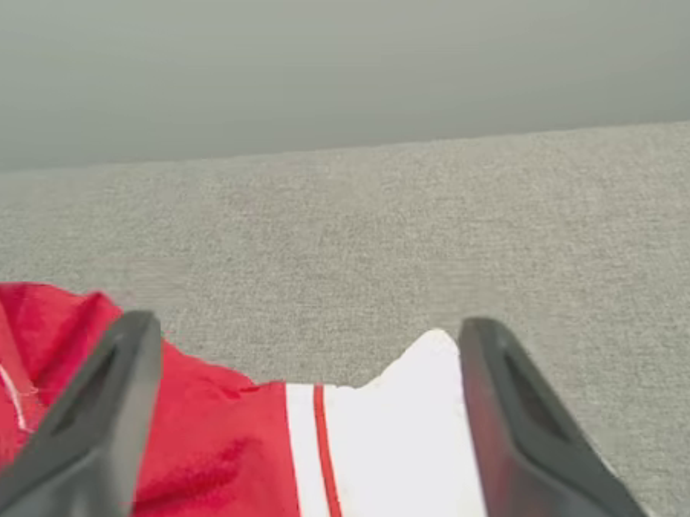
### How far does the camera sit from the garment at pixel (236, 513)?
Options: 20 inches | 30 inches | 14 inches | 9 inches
9 inches

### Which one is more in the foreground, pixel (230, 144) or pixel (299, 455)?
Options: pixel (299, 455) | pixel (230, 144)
pixel (299, 455)

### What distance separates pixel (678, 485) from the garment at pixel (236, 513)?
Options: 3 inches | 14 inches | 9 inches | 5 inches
5 inches

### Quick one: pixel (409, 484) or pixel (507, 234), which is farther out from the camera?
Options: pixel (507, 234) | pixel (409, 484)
pixel (507, 234)

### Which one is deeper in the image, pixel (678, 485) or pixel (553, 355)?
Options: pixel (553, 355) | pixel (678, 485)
pixel (553, 355)

